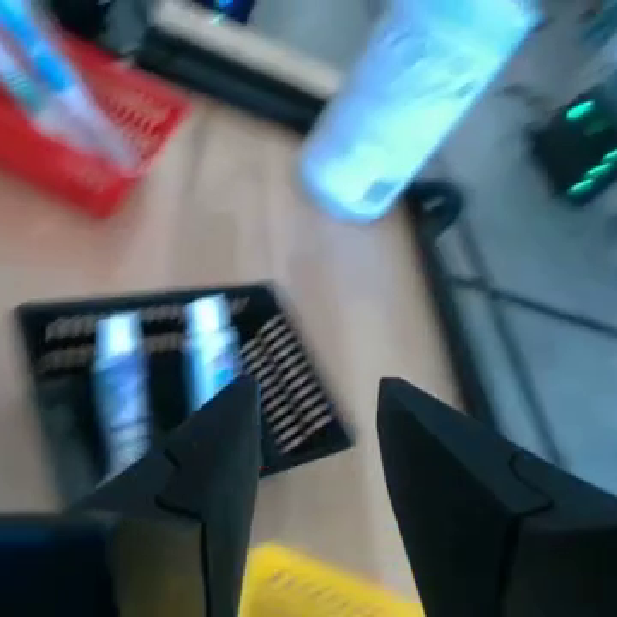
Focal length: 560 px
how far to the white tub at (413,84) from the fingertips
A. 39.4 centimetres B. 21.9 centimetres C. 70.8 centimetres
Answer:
A. 39.4 centimetres
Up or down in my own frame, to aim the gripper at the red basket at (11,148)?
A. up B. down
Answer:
A. up
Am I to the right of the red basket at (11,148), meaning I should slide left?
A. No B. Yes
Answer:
B. Yes
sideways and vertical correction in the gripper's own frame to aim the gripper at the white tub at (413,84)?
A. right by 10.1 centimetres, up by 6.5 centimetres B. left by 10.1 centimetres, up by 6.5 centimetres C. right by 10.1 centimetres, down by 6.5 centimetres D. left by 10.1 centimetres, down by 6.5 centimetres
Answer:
A. right by 10.1 centimetres, up by 6.5 centimetres
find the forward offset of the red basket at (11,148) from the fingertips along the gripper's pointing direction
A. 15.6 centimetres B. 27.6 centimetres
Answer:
B. 27.6 centimetres
